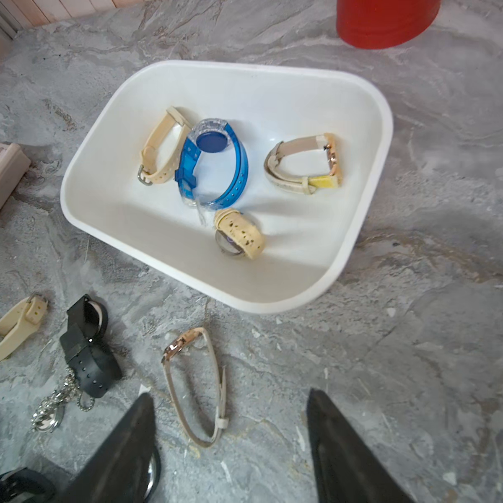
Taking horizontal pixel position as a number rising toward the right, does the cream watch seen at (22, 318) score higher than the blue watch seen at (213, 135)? no
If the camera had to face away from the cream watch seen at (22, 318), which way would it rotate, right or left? right
